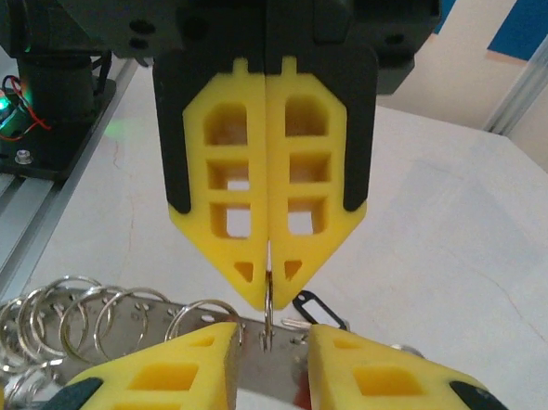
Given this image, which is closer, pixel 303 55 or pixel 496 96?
pixel 303 55

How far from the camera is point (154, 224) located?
30.3cm

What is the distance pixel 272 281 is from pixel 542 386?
30.6 cm

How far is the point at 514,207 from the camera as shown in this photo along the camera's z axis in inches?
20.09

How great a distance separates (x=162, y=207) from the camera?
12.63 inches

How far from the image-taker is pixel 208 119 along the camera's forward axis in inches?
3.52

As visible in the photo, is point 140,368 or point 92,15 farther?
point 92,15

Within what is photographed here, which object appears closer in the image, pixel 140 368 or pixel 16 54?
pixel 140 368

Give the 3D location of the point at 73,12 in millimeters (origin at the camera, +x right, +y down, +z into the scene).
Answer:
(-49, -47, 88)

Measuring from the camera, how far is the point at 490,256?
40.3 centimetres

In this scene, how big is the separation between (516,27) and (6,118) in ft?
2.64

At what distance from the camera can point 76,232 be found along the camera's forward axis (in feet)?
0.90

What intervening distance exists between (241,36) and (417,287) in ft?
1.00

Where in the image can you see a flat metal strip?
[160,322]

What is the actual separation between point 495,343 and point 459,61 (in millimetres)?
581

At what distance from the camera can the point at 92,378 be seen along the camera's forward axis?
0.06 m

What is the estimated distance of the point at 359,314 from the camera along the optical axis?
0.949 feet

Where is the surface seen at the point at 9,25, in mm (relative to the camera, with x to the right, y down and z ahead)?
(-206, -140, 281)
